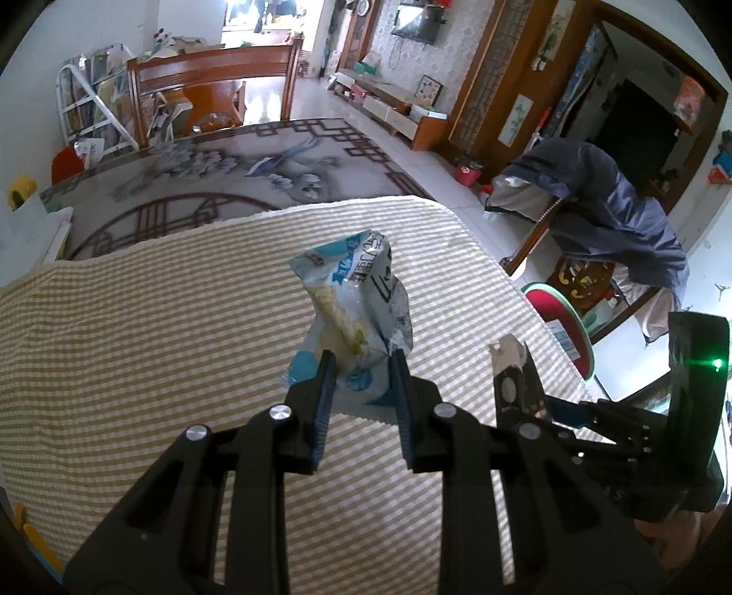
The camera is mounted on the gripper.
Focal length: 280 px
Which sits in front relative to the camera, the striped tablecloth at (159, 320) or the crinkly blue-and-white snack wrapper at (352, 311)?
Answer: The crinkly blue-and-white snack wrapper.
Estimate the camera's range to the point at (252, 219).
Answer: About 34.5 cm.
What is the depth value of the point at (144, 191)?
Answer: About 34.0 cm.
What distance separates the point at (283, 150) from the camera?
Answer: About 48.0 cm.
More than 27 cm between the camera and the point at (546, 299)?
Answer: Yes.
